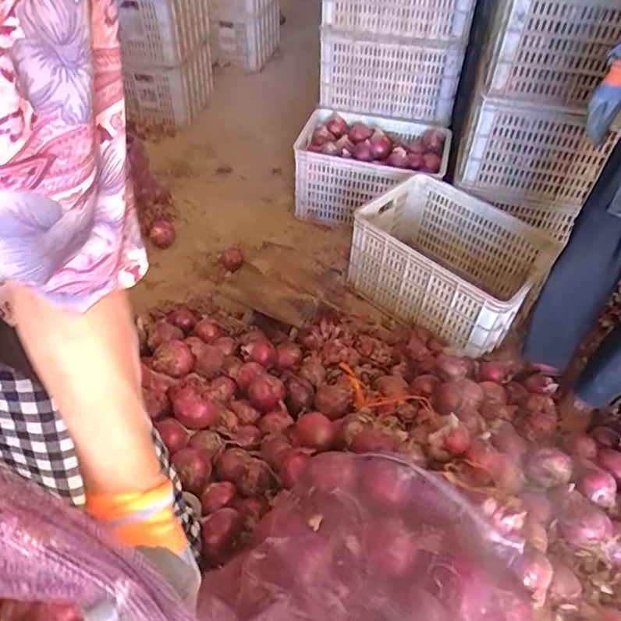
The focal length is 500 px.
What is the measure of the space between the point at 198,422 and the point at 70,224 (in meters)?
0.926

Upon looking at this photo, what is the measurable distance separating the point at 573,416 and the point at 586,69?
0.918m

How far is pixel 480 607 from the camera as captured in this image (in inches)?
26.43

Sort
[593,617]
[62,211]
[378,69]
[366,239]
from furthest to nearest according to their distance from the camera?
[378,69], [366,239], [593,617], [62,211]

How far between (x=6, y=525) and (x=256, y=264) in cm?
127.3

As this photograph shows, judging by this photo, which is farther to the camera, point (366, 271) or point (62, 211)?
point (366, 271)

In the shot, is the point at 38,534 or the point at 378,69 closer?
the point at 38,534

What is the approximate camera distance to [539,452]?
1.042 metres

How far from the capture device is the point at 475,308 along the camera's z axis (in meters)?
1.330

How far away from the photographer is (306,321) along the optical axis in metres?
1.409

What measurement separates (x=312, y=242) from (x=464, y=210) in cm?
55.9

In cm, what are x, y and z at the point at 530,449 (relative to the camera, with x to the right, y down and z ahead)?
(47.4, 30.0, 107.3)

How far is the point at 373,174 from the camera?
5.490 ft

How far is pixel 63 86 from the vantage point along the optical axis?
17.0 centimetres

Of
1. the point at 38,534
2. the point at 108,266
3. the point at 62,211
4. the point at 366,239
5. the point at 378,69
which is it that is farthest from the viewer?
the point at 378,69

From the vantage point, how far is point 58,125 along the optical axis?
6.94 inches

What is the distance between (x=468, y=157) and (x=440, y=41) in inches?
16.39

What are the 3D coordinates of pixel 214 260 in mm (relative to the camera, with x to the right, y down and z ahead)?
(-337, -176, 1742)

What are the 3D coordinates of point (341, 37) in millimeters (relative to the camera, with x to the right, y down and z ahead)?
(106, -936, 1708)

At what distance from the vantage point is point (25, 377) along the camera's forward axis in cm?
45.7

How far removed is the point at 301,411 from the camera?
1193 mm

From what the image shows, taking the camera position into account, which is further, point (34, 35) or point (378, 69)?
point (378, 69)

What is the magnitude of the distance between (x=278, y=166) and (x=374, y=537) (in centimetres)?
178.3
